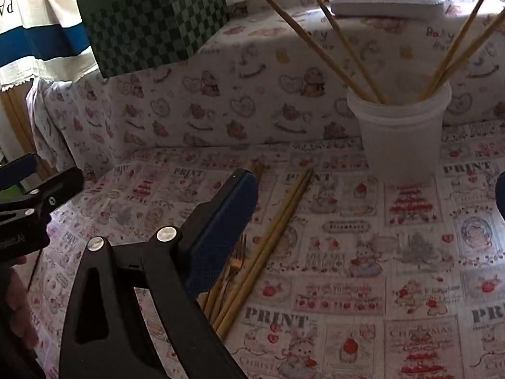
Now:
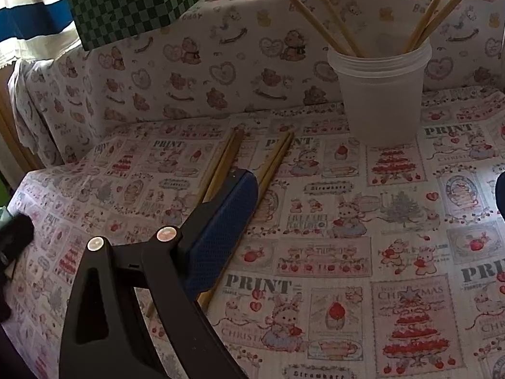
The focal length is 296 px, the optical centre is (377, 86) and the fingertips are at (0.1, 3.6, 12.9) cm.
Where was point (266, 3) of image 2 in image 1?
[284, 41]
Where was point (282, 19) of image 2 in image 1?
[301, 57]
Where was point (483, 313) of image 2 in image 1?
[488, 352]
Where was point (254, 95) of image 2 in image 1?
[274, 128]
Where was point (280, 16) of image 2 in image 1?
[299, 54]
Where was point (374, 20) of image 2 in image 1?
[394, 58]
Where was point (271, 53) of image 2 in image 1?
[291, 89]
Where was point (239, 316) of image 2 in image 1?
[257, 346]
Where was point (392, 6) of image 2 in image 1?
[412, 45]
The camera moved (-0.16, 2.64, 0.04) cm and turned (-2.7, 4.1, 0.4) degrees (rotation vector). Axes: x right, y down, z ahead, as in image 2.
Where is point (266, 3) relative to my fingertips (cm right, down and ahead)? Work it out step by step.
Same point in image 1: (284, 41)
Lens distortion: too large to triangulate
Estimated depth ≈ 28.8 cm
Right of the camera ≈ -11.7 cm
Down from the camera ≈ -8.8 cm
Offset = (right, down, depth) − fingertips = (-11.7, -8.8, 28.8) − (0.1, 3.6, 12.9) = (-11.8, -12.4, 15.9) cm
Between the fingers? no
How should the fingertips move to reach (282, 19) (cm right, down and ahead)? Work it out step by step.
Same point in image 1: (301, 57)
Lens distortion: too large to triangulate
Estimated depth ≈ 29.9 cm
Right of the camera ≈ -10.1 cm
Down from the camera ≈ -7.2 cm
Offset = (right, down, depth) − fingertips = (-10.1, -7.2, 29.9) − (0.1, 3.6, 12.9) = (-10.2, -10.8, 17.0) cm
Between the fingers? no
